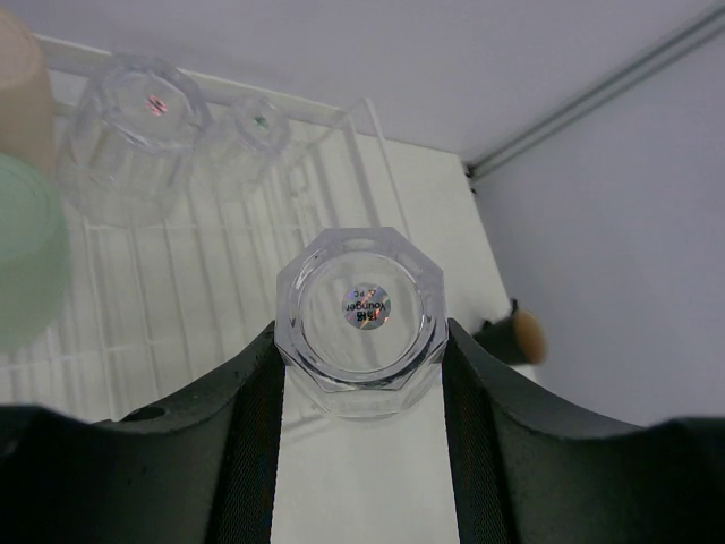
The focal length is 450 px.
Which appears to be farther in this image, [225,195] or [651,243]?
[651,243]

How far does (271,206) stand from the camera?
1.491 feet

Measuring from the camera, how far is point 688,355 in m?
0.58

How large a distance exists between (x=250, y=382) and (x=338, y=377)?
2.5 cm

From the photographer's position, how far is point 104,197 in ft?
0.95

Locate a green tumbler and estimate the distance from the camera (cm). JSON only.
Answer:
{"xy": [23, 248], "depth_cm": 18.0}

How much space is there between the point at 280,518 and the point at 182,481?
1.118ft

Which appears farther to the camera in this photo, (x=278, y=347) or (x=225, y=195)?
(x=225, y=195)

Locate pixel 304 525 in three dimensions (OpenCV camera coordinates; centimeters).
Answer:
(-5.4, 20.8, 36.5)

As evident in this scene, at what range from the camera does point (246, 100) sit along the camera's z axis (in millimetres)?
329

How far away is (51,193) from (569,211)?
0.67 m

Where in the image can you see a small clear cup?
(359, 374)

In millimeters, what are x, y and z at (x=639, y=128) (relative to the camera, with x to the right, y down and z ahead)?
(374, -201, 606)

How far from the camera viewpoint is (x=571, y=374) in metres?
0.69

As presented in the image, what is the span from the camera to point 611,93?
62.0 cm

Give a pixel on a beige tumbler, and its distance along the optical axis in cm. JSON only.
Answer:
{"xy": [17, 81], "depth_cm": 19.8}

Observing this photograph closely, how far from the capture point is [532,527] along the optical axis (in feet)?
0.23

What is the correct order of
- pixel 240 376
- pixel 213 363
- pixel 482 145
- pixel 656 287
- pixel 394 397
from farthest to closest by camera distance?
pixel 482 145 → pixel 656 287 → pixel 213 363 → pixel 394 397 → pixel 240 376

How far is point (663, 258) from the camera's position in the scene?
59.4 cm

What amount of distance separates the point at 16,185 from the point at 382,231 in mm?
164
